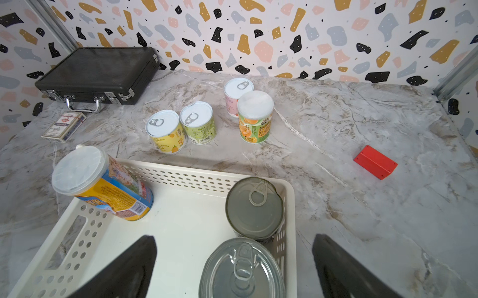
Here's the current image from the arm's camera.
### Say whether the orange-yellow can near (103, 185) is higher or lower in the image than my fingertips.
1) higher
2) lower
1) higher

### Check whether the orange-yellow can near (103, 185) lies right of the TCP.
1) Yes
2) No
2) No

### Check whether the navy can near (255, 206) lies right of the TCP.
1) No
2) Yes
2) Yes

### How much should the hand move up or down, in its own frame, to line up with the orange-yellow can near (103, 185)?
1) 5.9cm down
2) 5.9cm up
1) 5.9cm down

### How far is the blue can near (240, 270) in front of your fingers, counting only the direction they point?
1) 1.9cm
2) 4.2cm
2) 4.2cm

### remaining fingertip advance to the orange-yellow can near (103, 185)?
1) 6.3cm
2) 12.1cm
2) 12.1cm

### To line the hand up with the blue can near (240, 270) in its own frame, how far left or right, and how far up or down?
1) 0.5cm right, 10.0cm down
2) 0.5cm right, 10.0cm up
1) 0.5cm right, 10.0cm down

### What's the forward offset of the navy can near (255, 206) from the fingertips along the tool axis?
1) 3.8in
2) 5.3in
1) 3.8in

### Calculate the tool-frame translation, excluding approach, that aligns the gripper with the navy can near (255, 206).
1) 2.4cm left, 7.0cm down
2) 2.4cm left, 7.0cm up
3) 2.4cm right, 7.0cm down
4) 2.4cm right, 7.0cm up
3) 2.4cm right, 7.0cm down

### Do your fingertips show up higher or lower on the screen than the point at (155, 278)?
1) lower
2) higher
2) higher

